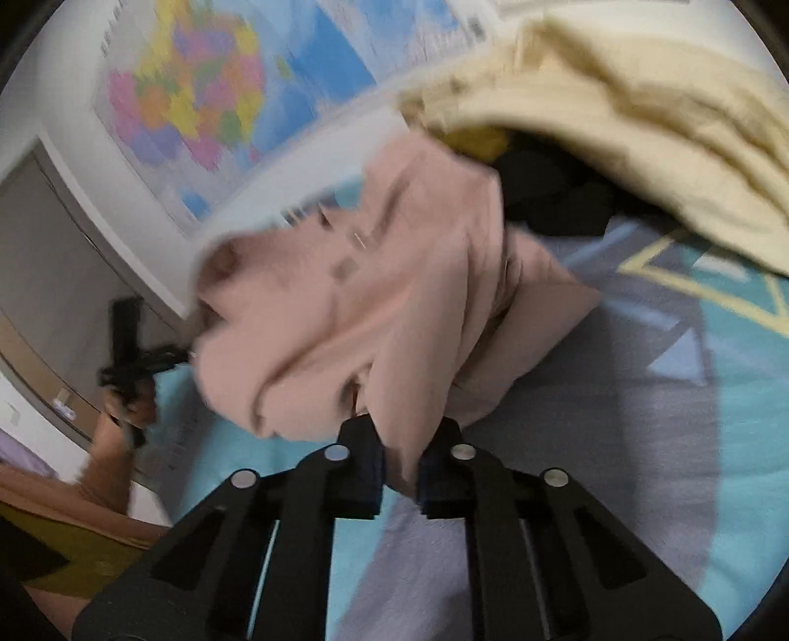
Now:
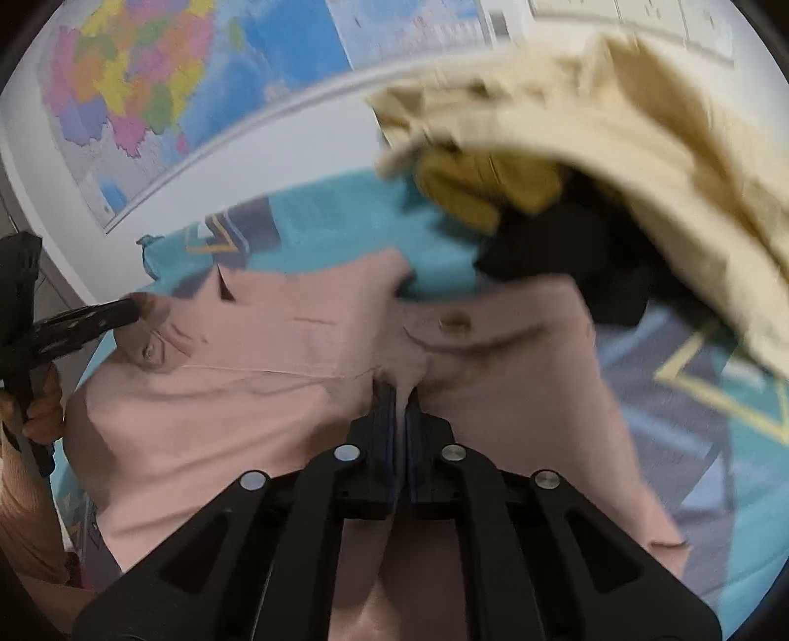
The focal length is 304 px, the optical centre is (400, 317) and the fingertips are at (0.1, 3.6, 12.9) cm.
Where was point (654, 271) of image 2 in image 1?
[607, 188]
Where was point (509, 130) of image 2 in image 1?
[468, 110]
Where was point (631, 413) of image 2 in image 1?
[595, 295]
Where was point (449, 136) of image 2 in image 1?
[439, 122]
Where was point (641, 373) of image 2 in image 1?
[605, 267]
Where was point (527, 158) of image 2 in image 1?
[475, 128]
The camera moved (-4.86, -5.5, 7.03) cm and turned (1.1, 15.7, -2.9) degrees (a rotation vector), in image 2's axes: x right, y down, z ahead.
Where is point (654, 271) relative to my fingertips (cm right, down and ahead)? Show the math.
Match in image 1: (607, 188)
Lens distortion: too large to triangulate
Depth by eye ≈ 12.8 cm
Right of the camera ≈ 14.7 cm
Down from the camera ≈ -2.7 cm
From the fingertips = (right, down, depth) - fingertips = (14.7, -2.7, 12.8) - (0.1, 3.6, 12.9) = (14.6, -6.3, -0.1) cm
Would closing now pinch that exact spot? no
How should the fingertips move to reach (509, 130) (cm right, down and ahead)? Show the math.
Match in image 1: (468, 110)
Lens distortion: noticeable, but triangulation still works here
With the camera's turn undone = (468, 110) rotated by (-1.1, -15.7, 2.9) degrees = (393, 125)
Parallax in x = 393 - 509 = -116 px
Pixels from centre = 393 - 400 = -7 px
Depth = (focal length × move right - pixels from centre × move ahead) / parallax = (304 × (-4.86) - (-7) × 7.03) / (-116) = (-1477.44 - (-49.21)) / (-116) = -1428.23 / (-116) = 12.3 cm
Right of the camera ≈ 5.4 cm
Down from the camera ≈ -9.3 cm
From the fingertips = (right, down, depth) - fingertips = (5.4, -9.3, 12.3) - (0.1, 3.6, 12.9) = (5.3, -12.9, -0.6) cm
Would closing now pinch that exact spot? no
